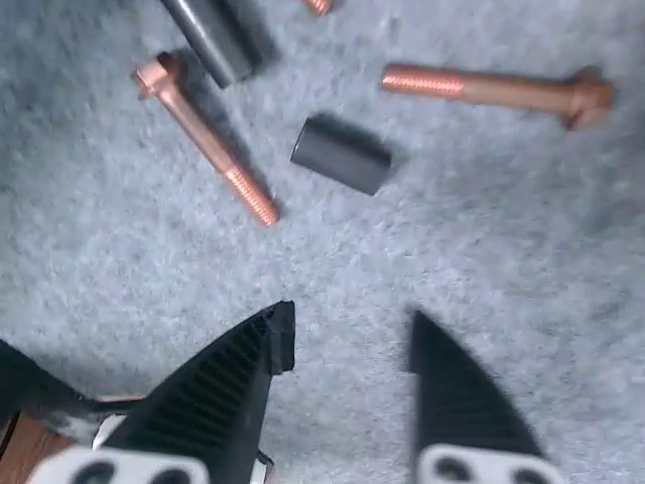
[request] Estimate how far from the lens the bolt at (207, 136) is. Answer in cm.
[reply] The depth is 16.6 centimetres.
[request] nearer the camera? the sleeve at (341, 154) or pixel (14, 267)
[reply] The sleeve at (341, 154) sits closer.
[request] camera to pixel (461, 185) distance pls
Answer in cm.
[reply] Estimated at 18.2 centimetres.
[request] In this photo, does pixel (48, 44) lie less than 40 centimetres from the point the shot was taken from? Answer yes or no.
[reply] yes
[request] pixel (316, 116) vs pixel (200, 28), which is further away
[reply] My answer is pixel (316, 116).
